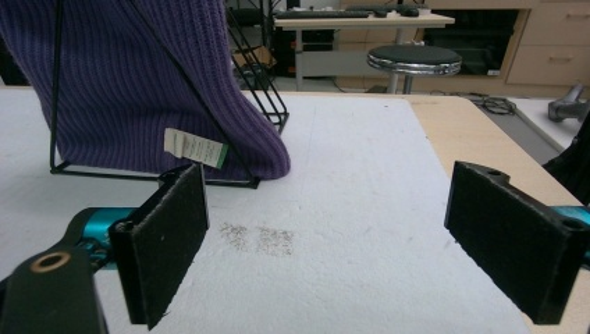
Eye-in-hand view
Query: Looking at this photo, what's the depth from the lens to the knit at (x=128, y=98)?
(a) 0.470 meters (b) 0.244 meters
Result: b
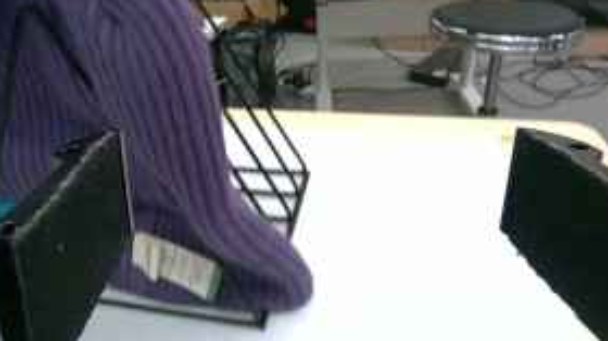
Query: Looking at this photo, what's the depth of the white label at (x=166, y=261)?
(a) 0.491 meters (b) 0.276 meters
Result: b
